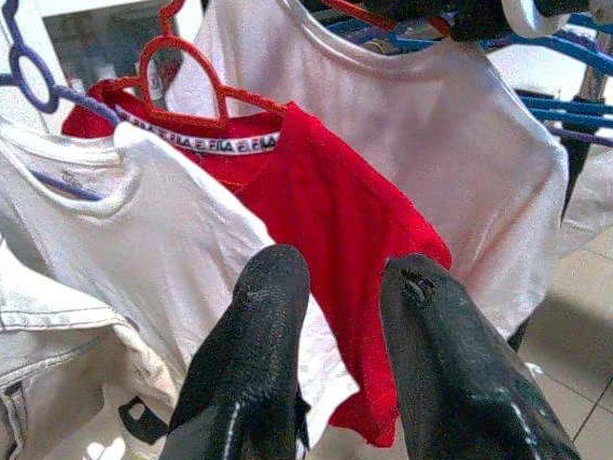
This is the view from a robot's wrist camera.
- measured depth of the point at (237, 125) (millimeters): 325
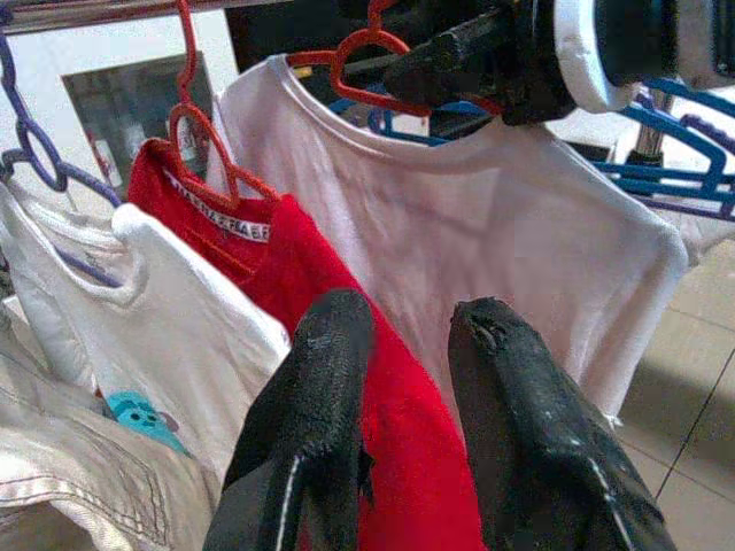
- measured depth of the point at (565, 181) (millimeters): 245
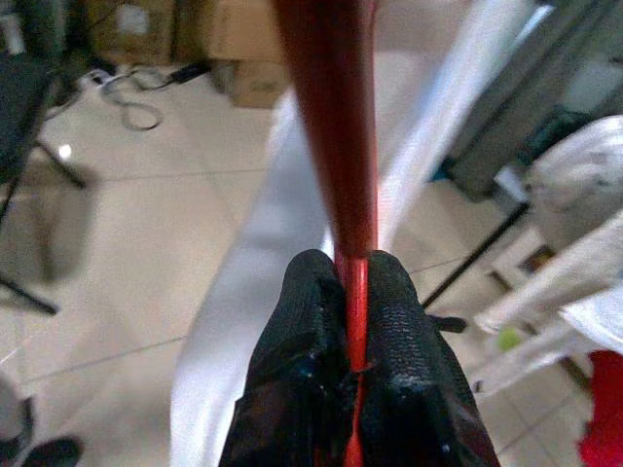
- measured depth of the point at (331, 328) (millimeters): 64
